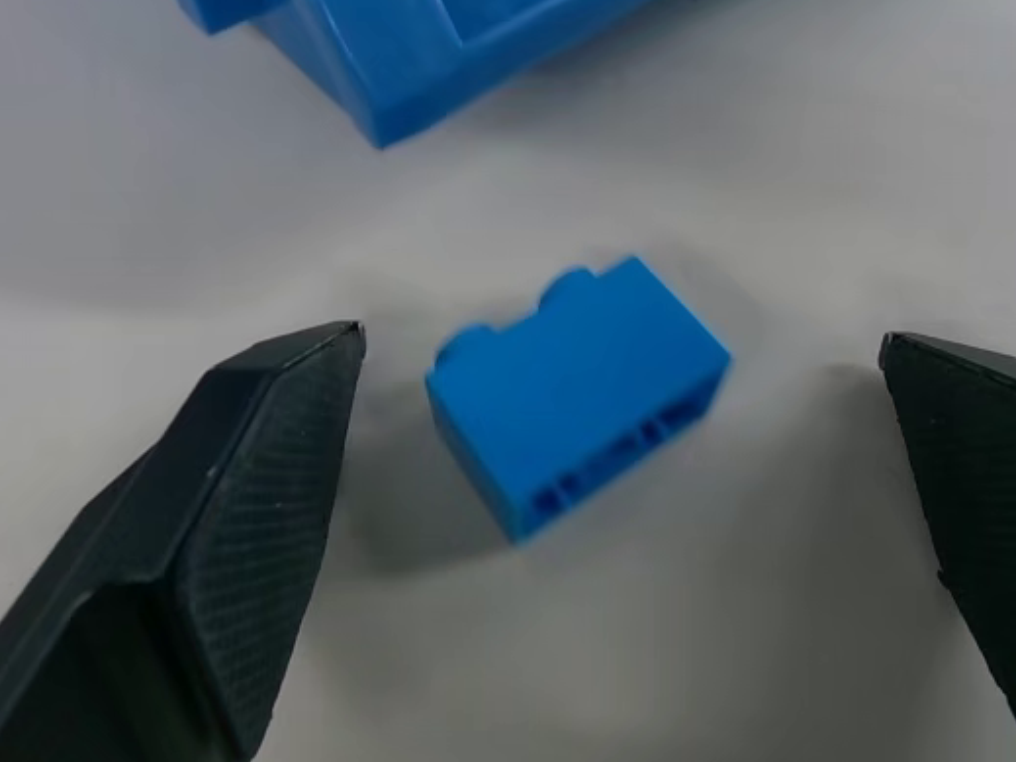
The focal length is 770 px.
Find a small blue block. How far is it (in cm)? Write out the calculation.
Position in the image: (556, 400)
Opposite edges: (533, 314), (632, 465)
Size in the image = √((632 − 533)² + (465 − 314)²) = 181 px
Real size ≈ 2.2 cm
Distance from the camera = focal length × real size / size in the image = 770 × 2.2 / 181 = 9.4 cm
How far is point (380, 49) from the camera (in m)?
0.087
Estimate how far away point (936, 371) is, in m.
0.089
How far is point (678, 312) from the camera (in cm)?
9.3
